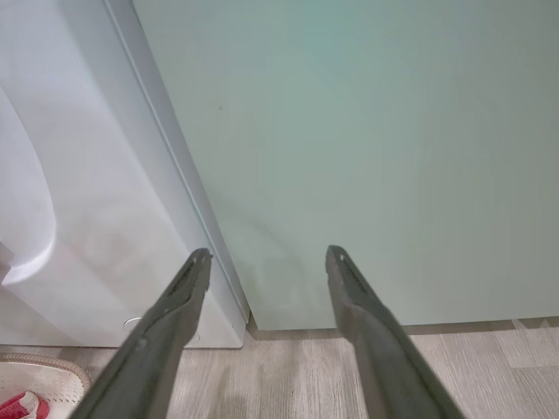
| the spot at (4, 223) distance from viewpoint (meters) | 0.280 |
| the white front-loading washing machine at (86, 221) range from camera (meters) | 0.243 |
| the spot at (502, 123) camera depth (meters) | 0.185 |
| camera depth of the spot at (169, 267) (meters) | 0.292 |
